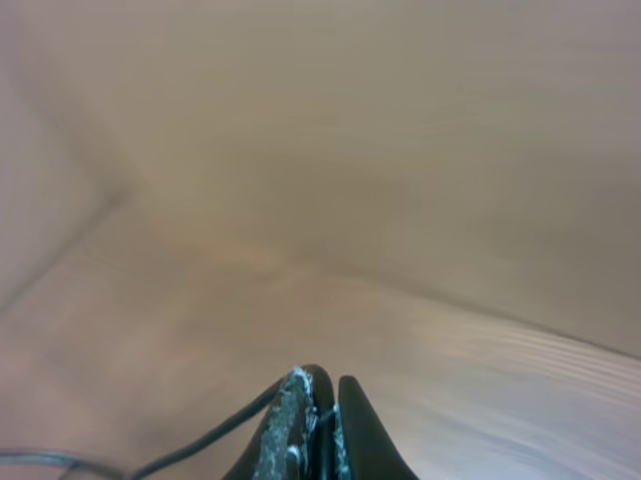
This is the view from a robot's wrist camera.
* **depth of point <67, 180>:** 939 mm
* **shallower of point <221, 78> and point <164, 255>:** point <221, 78>
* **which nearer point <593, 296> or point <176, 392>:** point <593, 296>
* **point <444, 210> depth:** 519 mm
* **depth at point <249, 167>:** 677 mm
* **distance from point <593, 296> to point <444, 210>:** 198 mm
